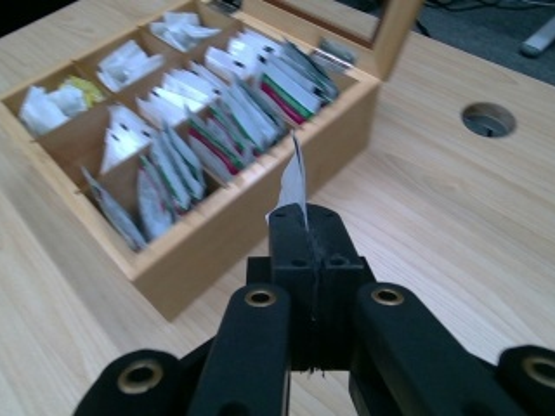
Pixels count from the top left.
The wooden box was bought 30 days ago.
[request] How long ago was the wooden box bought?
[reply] 30 days ago
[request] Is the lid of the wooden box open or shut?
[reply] It is open
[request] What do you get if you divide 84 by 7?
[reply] Dividing 84 by 7 gives 12.
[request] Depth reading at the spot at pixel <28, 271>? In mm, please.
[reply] approximately 296 mm
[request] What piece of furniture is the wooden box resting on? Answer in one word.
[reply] Table
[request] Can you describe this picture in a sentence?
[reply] A black gripper holds a thin, pale packet in front of an open wooden box with compartments full of small packets, on a light wood table.
